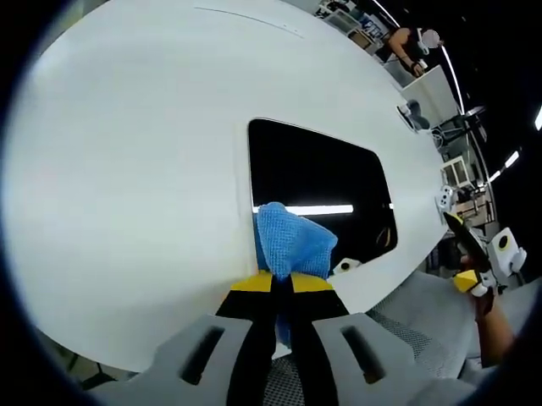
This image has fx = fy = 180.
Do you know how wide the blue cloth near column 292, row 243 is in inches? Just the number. 1.8
